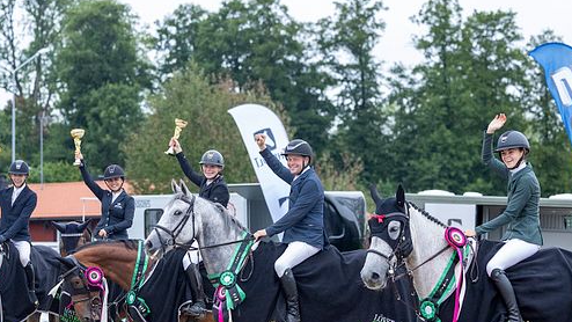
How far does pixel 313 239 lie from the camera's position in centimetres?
956

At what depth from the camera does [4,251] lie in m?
11.3

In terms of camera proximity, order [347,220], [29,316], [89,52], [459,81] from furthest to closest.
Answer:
[89,52] > [459,81] > [347,220] > [29,316]

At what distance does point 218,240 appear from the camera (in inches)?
370

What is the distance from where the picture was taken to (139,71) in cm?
6070

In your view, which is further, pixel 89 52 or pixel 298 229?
pixel 89 52

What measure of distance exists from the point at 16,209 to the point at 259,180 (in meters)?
6.19

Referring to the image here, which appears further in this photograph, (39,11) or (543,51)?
(39,11)

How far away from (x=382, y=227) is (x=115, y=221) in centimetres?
478

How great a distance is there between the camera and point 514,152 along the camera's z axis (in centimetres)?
836

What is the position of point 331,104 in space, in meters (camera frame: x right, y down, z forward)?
(2.39, -2.94, 51.40)

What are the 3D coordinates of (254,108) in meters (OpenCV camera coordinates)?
(-0.59, -0.97, 18.05)

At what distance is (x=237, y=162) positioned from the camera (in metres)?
34.9

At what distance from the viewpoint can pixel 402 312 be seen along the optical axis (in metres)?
9.38

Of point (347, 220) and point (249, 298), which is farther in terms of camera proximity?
point (347, 220)

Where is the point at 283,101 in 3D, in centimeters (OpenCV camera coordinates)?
(-15, -309, 5072)

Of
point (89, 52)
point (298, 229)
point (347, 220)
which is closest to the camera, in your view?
point (298, 229)

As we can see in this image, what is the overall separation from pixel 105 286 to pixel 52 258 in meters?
1.77

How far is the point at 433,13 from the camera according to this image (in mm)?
49410

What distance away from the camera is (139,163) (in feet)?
120

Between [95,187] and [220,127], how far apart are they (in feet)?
78.1

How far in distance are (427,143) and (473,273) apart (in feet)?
131

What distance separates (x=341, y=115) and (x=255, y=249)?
4221 cm
